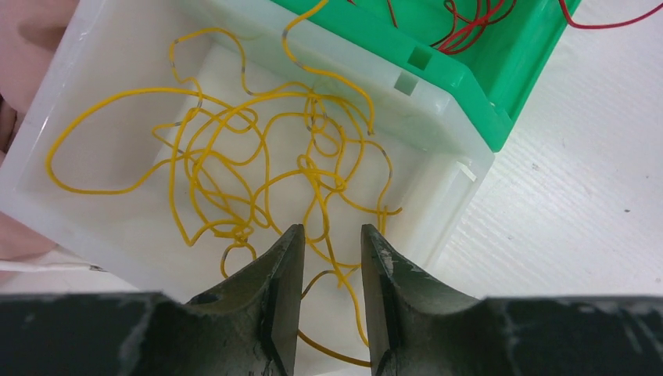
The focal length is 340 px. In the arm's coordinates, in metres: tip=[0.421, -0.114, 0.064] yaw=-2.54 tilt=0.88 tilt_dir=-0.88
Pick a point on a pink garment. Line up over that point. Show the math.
Pink garment: pixel (33, 19)
Going straight down, the gripper lands at: (341, 220)
Offset right in the image: about -0.122 m
Offset up in the image: about 0.090 m
Image right, in the arm's axes = (cos(yaw), sin(yaw)) = (cos(-2.54), sin(-2.54)) = (-0.824, -0.566)
Image up, in the arm's axes = (-sin(yaw), cos(yaw)) = (0.566, -0.824)
Move = offset right * image right + offset up * image up = -0.122 * (-0.824, -0.566) + 0.090 * (0.566, -0.824) = (0.151, -0.005) m
New position = tip + move = (0.421, -0.114) + (0.151, -0.005) = (0.572, -0.119) m
Distance to move = sqrt(0.151^2 + (-0.005)^2) = 0.151 m
Already lined up (within 0.02 m)? 0.151 >= 0.02, so no
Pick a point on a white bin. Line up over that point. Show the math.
White bin: pixel (100, 38)
Going straight down, the gripper lands at: (341, 220)
Offset right in the image: about -0.086 m
Offset up in the image: about 0.077 m
Image right, in the arm's axes = (cos(yaw), sin(yaw)) = (cos(-2.54), sin(-2.54)) = (-0.824, -0.566)
Image up, in the arm's axes = (-sin(yaw), cos(yaw)) = (0.566, -0.824)
Move = offset right * image right + offset up * image up = -0.086 * (-0.824, -0.566) + 0.077 * (0.566, -0.824) = (0.114, -0.015) m
New position = tip + move = (0.421, -0.114) + (0.114, -0.015) = (0.535, -0.129) m
Distance to move = sqrt(0.114^2 + (-0.015)^2) = 0.115 m
Already lined up (within 0.02 m)? 0.115 >= 0.02, so no
